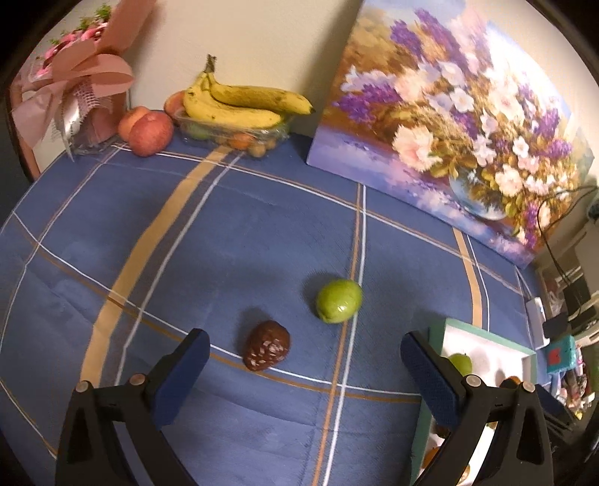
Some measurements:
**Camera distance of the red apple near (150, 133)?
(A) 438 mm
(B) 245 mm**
(B) 245 mm

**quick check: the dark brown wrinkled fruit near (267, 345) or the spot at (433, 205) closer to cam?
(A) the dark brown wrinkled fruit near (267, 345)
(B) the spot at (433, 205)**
(A) the dark brown wrinkled fruit near (267, 345)

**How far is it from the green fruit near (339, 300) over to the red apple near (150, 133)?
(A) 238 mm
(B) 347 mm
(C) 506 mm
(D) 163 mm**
(B) 347 mm

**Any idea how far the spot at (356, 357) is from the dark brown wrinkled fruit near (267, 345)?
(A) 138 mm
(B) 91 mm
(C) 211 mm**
(B) 91 mm

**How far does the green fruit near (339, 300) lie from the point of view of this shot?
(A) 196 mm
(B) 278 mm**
(A) 196 mm

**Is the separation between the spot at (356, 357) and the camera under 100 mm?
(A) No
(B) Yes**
(A) No

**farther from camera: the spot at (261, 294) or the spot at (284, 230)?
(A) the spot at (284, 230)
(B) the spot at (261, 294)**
(A) the spot at (284, 230)

